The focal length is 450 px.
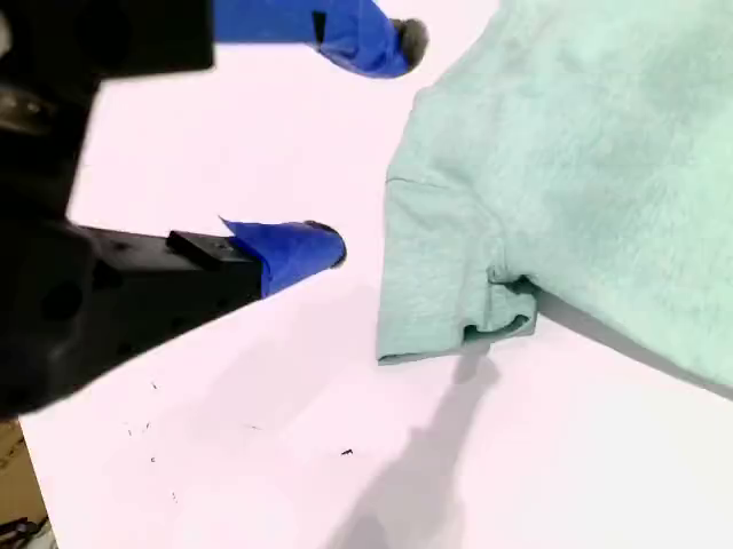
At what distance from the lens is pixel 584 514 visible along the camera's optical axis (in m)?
0.115

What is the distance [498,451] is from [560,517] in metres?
0.024

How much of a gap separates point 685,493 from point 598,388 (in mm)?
30

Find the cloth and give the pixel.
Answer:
[596, 150]

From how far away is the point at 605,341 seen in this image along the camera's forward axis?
12.8 centimetres

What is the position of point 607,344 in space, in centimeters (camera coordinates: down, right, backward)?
(1.8, 6.7, -12.7)

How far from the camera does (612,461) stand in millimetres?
116

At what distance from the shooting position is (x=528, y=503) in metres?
0.124

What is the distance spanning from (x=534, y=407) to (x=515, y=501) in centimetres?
2.7

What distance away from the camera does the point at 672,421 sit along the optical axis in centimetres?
11.1

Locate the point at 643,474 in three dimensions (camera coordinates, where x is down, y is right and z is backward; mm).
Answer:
(48, 68, -111)

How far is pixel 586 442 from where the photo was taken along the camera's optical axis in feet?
0.398

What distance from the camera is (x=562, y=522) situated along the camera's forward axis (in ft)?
0.385

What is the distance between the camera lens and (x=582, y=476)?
0.119 m

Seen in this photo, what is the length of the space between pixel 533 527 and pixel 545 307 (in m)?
0.063
